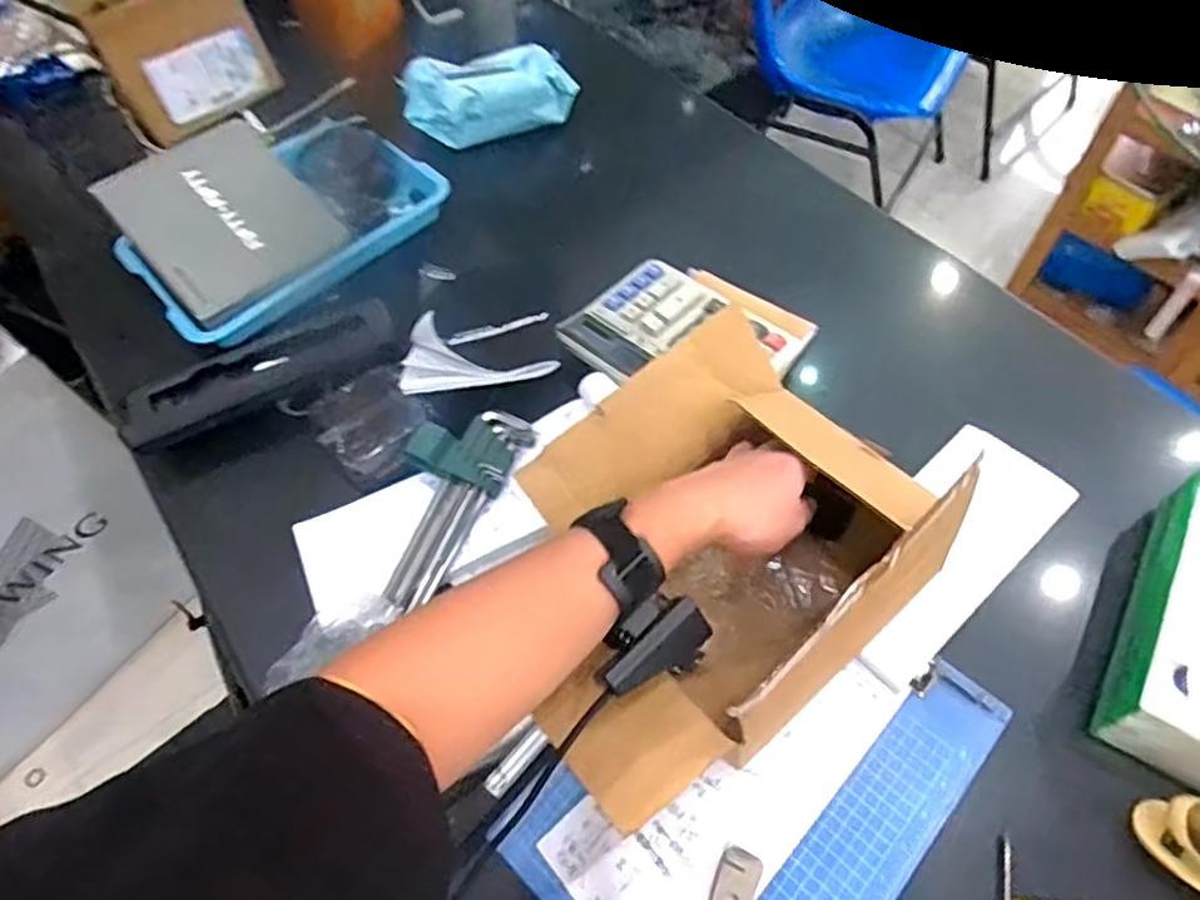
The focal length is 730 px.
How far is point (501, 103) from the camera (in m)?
0.88
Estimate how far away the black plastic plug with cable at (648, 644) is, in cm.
42.2
